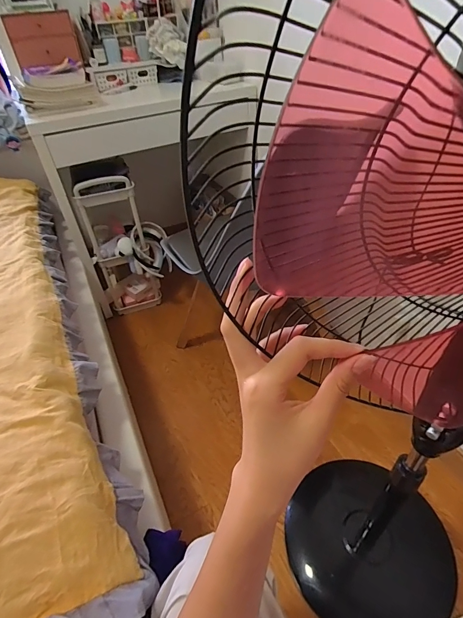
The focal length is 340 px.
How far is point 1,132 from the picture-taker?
1.184m

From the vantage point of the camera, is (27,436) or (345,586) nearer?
(27,436)

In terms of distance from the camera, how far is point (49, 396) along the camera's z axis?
1.816 ft

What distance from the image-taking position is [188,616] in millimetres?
290

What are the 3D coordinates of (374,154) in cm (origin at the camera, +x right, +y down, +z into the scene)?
(6.7, -7.3, 16.2)

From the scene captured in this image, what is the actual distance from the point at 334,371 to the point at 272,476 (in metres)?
0.079

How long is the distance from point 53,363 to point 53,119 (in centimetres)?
74.7

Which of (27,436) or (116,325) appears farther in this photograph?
(116,325)

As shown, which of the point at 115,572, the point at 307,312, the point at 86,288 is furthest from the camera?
the point at 86,288

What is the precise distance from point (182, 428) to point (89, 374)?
46.9 centimetres

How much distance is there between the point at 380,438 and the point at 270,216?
3.111ft

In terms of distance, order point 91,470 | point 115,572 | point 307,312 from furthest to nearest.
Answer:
point 91,470 → point 115,572 → point 307,312

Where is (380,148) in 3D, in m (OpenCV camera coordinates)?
(0.069, -0.074, 0.160)

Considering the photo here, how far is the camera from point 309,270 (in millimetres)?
225

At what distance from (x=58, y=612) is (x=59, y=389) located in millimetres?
302

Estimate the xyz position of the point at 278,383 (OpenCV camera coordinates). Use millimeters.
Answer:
(29, 47, 215)

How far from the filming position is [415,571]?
0.718 metres

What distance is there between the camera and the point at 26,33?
1036mm

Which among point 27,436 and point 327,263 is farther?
point 27,436

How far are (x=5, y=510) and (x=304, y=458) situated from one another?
16.18 inches

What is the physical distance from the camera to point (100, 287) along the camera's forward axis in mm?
1286

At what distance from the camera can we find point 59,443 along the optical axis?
19.67 inches

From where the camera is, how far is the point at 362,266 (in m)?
0.224
